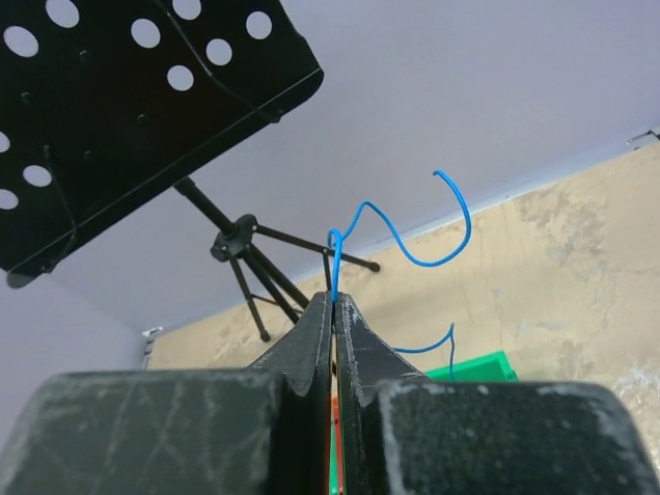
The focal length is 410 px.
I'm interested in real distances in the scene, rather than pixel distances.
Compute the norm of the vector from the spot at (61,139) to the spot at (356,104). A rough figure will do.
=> approx. 41 centimeters
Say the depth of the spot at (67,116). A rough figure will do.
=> approx. 37 centimeters
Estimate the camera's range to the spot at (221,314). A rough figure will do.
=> approx. 92 centimeters
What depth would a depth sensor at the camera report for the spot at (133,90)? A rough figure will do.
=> approx. 37 centimeters
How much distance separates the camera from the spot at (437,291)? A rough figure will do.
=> approx. 69 centimeters
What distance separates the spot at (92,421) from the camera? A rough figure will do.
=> approx. 3 centimeters
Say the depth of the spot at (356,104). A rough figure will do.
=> approx. 64 centimeters
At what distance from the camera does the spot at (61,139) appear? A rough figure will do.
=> approx. 38 centimeters
